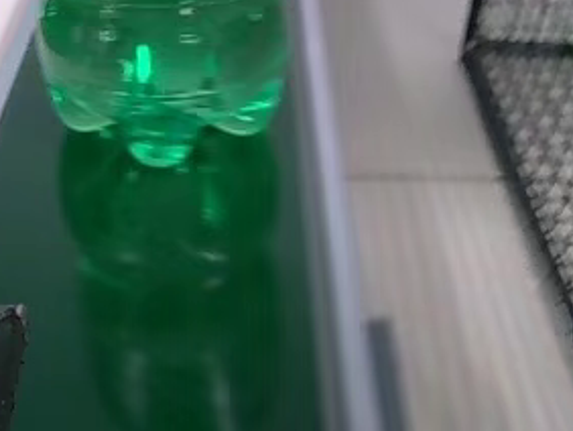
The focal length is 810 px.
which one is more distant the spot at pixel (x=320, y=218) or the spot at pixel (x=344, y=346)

spot at pixel (x=320, y=218)

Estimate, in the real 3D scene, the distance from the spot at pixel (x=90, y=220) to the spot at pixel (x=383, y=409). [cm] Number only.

8.5

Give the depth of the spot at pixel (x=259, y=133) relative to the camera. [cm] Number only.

21.5

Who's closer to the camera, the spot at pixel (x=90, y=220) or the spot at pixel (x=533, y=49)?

spot at pixel (x=90, y=220)

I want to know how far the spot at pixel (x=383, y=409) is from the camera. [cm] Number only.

14.9

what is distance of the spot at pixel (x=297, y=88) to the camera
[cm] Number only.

23.0

